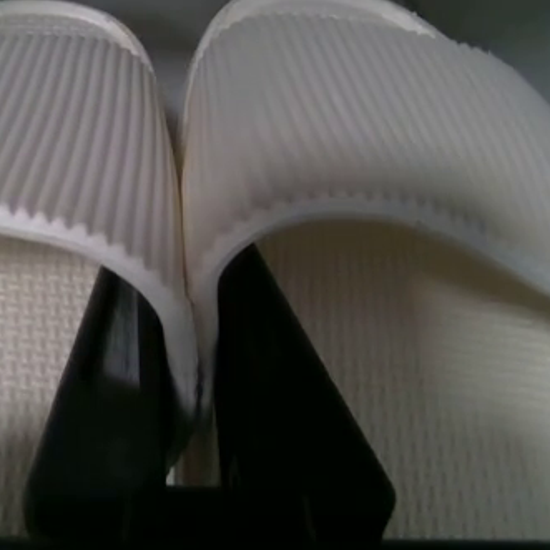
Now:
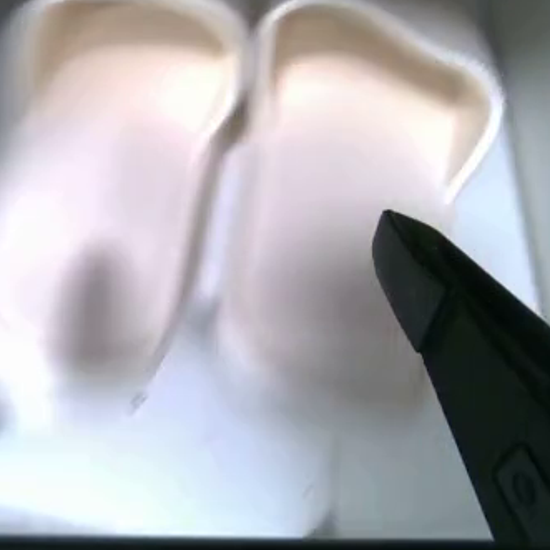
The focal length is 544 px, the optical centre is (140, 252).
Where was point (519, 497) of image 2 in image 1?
on the gripper
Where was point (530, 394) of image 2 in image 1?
on the gripper
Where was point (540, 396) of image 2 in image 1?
on the gripper
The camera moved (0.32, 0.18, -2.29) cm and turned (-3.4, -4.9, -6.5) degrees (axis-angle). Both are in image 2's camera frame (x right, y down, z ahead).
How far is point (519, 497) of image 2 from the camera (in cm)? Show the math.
Same point in image 1: it moves with the camera, so can't triangulate
Estimated depth ~ 7.7 cm
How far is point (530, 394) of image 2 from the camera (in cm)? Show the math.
Same point in image 1: it moves with the camera, so can't triangulate
Estimated depth ~ 7.4 cm
